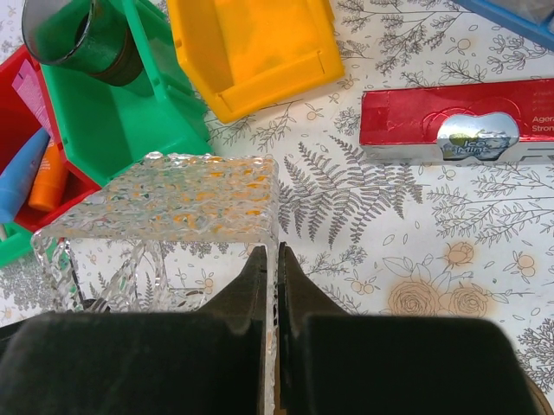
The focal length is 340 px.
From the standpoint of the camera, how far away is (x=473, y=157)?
9.63 inches

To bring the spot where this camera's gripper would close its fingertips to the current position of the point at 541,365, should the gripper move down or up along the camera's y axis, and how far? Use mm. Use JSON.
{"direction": "down", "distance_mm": 95}

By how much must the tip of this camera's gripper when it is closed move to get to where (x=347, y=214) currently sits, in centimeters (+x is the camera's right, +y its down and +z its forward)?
(6.4, -1.6, 15.3)

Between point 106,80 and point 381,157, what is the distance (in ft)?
0.881

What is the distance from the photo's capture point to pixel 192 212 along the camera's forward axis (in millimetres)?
136

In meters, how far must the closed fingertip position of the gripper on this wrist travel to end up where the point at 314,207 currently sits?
0.169

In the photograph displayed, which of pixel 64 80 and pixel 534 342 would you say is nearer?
pixel 534 342

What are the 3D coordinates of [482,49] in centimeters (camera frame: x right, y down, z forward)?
(16.2, -12.8, 26.6)

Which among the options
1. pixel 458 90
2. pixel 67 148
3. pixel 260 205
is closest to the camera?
pixel 260 205

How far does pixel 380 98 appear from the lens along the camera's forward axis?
0.818 feet

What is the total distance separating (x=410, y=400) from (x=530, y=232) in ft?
0.940

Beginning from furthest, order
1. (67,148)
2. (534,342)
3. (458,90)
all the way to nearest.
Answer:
1. (67,148)
2. (534,342)
3. (458,90)

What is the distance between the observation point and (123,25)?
0.302 m

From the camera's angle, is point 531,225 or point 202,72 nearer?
point 531,225

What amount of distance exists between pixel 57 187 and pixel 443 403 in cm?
43.4

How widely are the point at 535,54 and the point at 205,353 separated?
12.82 inches

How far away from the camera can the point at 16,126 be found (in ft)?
1.320

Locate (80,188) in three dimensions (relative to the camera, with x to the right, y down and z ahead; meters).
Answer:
(-0.235, -0.028, 0.402)

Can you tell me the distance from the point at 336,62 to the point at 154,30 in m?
0.176

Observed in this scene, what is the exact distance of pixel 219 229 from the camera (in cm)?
12.6

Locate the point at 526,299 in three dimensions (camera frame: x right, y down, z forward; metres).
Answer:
(0.188, 0.067, 0.253)

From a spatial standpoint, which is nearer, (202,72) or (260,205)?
(260,205)

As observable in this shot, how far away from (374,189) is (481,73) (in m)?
0.123

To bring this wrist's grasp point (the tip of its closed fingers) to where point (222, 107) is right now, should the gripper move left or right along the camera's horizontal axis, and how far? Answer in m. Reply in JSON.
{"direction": "left", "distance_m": 0.047}

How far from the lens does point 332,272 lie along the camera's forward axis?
306 mm

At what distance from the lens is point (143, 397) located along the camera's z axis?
0.097ft

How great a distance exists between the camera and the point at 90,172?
12.86 inches
